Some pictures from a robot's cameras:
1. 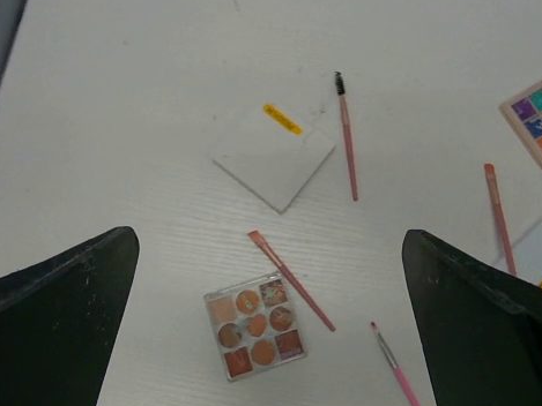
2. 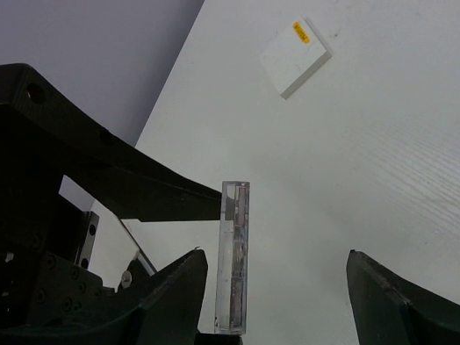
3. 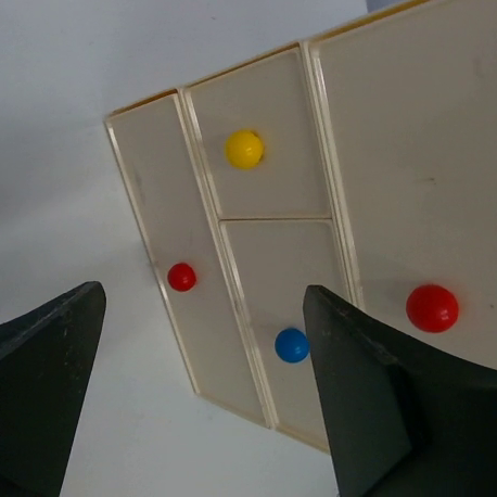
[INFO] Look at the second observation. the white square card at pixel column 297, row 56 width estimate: 8.0 cm
